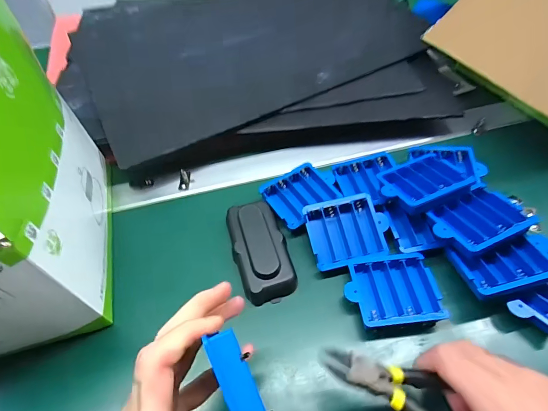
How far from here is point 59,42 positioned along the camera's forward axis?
0.592 m

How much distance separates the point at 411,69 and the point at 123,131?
372 millimetres

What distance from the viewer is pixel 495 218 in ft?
1.058

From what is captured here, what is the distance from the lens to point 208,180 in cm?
43.6

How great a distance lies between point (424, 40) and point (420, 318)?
0.360m

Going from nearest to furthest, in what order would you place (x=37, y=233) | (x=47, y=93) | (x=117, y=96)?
(x=37, y=233) → (x=47, y=93) → (x=117, y=96)

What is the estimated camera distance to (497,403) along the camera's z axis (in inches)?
7.63

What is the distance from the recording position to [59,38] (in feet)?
1.961

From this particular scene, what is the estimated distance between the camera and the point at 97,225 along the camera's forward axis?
13.32 inches

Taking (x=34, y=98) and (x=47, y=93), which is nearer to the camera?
(x=34, y=98)

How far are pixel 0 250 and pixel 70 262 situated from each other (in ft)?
0.210

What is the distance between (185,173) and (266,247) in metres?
0.158

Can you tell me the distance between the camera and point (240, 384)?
186 mm

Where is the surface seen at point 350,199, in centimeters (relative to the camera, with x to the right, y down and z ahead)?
(7.6, -0.6, 35.4)

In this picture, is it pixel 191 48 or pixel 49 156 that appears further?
pixel 191 48

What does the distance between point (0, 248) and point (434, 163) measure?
14.66 inches

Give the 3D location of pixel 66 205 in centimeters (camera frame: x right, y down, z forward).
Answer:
(-16.4, 0.0, 28.1)

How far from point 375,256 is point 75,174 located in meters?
0.280

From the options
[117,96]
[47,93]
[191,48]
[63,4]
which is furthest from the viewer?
[63,4]

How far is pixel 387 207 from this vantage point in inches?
14.51

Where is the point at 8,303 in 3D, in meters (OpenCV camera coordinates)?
(-0.180, 0.066, 0.241)

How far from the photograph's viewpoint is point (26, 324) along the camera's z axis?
0.870 feet

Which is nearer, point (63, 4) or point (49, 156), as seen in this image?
point (49, 156)
